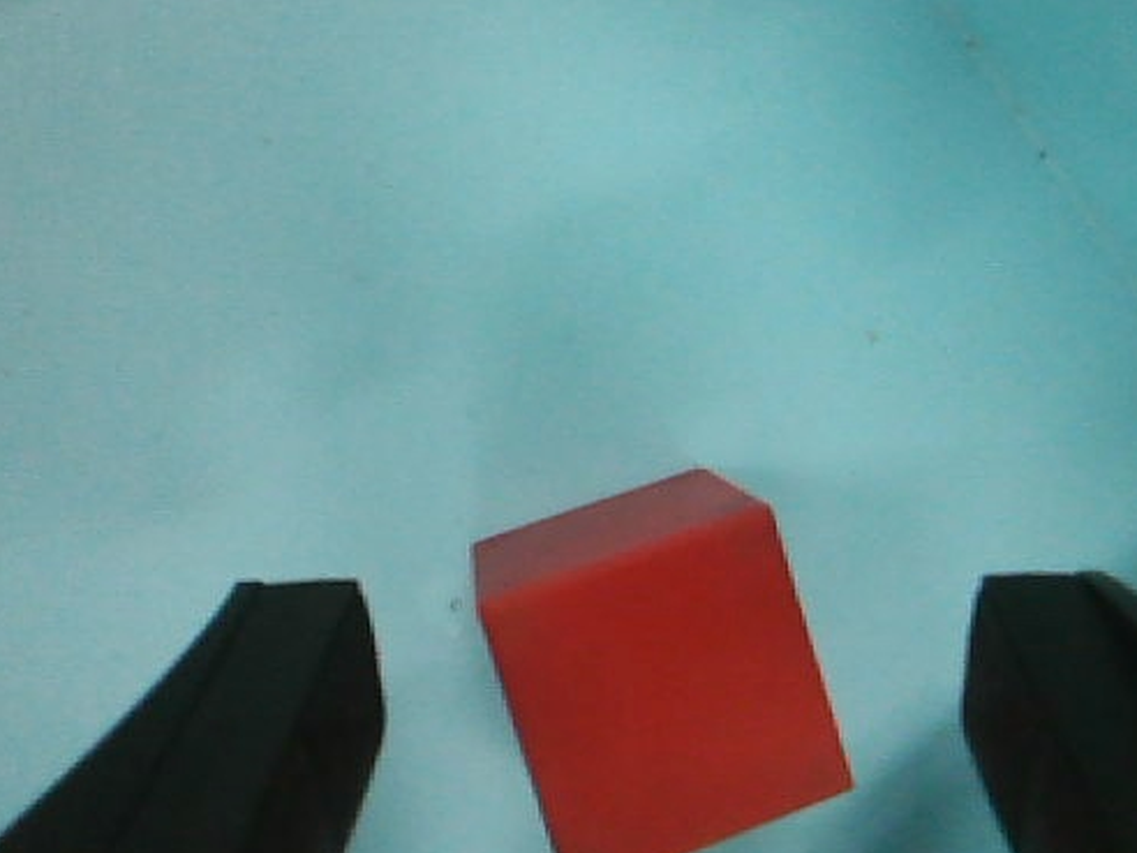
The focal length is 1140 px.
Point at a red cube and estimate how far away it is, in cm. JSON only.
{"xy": [643, 622], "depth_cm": 13.5}
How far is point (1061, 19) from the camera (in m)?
0.146
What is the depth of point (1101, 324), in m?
0.181
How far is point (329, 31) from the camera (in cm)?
16.2
